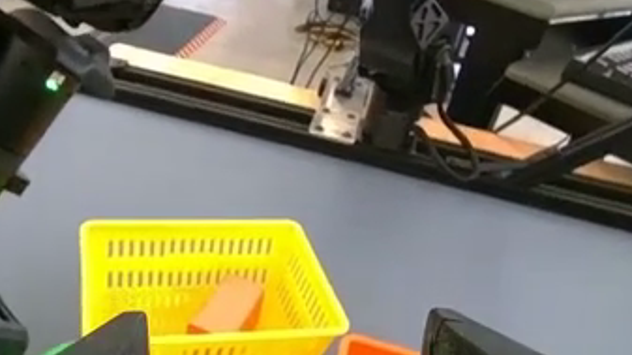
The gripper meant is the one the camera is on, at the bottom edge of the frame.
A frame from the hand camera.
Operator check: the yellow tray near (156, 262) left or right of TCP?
left
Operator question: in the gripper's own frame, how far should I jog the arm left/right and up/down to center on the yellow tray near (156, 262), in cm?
left by 6.3 / down by 10.7
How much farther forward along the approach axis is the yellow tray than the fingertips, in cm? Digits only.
29.9
